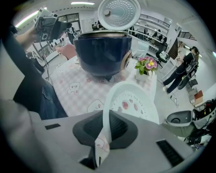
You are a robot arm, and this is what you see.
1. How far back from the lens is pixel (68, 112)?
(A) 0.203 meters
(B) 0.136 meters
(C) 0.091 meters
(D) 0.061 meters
(A) 0.203 meters
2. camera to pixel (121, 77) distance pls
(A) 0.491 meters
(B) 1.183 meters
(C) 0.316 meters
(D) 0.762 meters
(C) 0.316 meters
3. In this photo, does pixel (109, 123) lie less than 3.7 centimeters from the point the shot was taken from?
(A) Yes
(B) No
(B) No
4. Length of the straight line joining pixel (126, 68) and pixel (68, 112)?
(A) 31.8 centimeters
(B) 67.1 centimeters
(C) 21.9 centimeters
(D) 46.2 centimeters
(D) 46.2 centimeters
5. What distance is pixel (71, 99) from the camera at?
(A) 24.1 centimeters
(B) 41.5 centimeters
(A) 24.1 centimeters
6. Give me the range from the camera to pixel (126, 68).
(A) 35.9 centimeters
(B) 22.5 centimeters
(A) 35.9 centimeters
